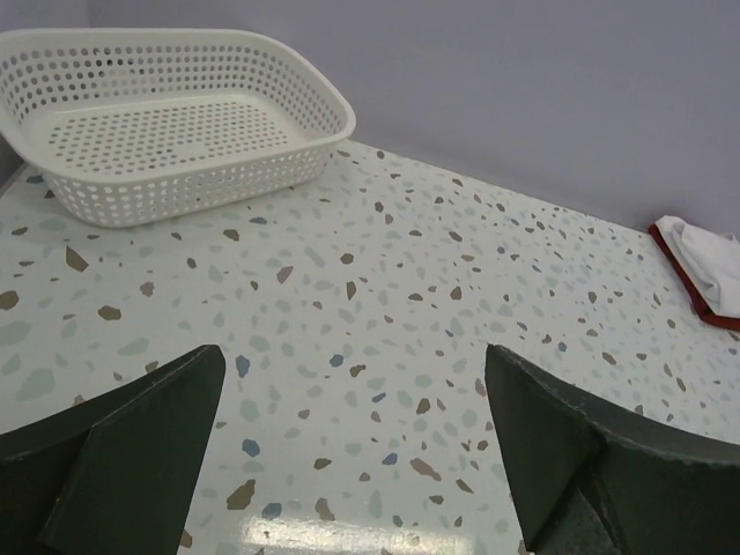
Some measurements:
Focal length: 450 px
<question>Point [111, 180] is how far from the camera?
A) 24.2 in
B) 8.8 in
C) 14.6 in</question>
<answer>C</answer>
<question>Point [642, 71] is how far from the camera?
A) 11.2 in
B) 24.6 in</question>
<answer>B</answer>
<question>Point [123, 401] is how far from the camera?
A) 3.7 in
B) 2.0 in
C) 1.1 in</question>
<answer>A</answer>
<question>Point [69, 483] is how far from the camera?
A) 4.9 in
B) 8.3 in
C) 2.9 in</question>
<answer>C</answer>
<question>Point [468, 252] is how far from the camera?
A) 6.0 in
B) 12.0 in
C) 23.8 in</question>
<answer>C</answer>
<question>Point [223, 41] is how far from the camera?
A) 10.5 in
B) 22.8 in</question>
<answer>B</answer>
